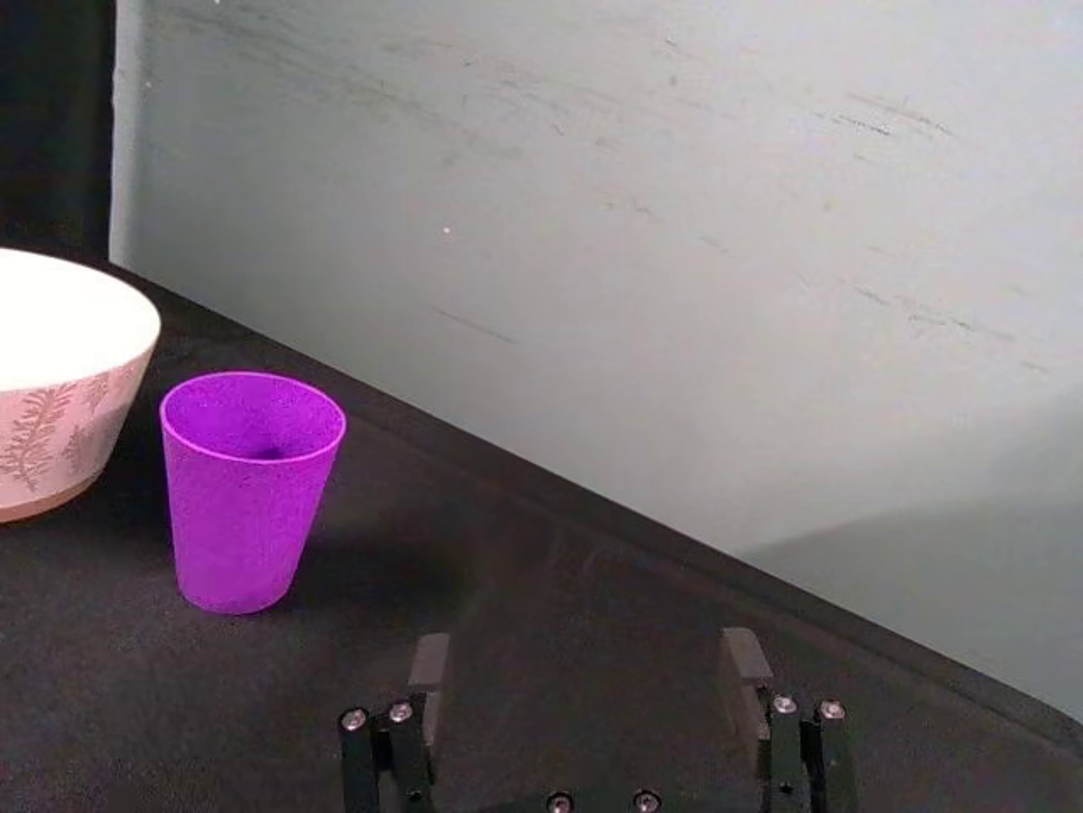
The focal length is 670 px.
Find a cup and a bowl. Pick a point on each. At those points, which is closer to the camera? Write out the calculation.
Cup: at (249, 439), depth ≈ 29.4 cm
Bowl: at (80, 329), depth ≈ 32.5 cm
Comparison: 29.4 < 32.5
Closer: cup
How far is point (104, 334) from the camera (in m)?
0.322
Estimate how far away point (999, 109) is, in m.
0.554
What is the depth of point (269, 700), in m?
0.245
